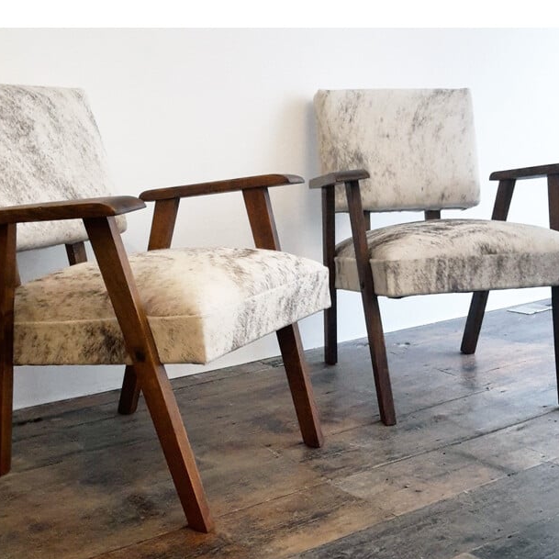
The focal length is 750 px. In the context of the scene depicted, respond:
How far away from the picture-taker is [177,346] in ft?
4.33

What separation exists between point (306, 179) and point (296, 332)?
1177 millimetres

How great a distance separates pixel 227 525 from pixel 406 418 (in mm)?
754

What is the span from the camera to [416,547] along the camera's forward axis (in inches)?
51.0

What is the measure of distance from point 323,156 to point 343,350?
0.76 metres

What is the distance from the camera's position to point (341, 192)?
7.97 ft

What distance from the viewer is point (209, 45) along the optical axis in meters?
2.52

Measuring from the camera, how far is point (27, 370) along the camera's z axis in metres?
2.20

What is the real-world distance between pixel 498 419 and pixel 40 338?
1192 mm

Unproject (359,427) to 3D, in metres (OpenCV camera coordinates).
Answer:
(0.21, 0.39, 1.95)

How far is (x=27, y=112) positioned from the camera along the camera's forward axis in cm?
182

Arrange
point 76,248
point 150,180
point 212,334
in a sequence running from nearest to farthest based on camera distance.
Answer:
point 212,334 < point 76,248 < point 150,180

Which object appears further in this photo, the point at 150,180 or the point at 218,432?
the point at 150,180

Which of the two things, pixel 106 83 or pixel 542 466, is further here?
pixel 106 83

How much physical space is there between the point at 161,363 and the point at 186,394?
0.97m

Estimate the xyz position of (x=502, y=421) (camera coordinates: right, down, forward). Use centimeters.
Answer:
(58, 37, 195)

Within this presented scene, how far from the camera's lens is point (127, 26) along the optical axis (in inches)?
92.6

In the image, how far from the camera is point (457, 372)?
2441 mm

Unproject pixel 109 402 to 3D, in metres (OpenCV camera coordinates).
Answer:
(-0.51, 0.37, 2.23)

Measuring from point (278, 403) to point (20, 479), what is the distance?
0.78m

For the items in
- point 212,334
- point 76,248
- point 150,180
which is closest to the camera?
point 212,334

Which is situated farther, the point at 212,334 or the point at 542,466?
the point at 542,466

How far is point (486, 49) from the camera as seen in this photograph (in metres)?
3.29
